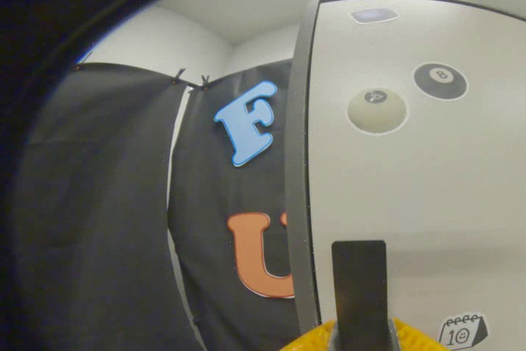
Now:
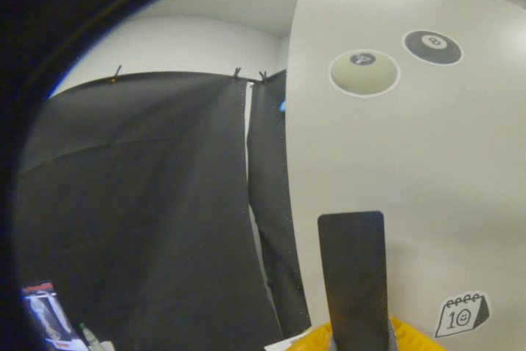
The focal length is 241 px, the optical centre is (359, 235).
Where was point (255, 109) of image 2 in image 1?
[187, 118]
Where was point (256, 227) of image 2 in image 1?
[176, 257]
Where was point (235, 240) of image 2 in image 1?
[155, 265]
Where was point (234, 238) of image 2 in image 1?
[154, 262]
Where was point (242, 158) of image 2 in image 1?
[166, 176]
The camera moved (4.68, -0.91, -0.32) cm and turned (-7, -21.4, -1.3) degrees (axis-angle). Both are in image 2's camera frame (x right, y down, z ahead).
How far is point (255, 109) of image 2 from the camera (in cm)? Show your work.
In image 1: (187, 118)
Lens distortion: too large to triangulate
Estimated depth ~ 106.4 cm
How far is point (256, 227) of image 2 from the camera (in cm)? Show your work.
In image 1: (176, 257)
Lens distortion: too large to triangulate
Estimated depth ~ 117.1 cm
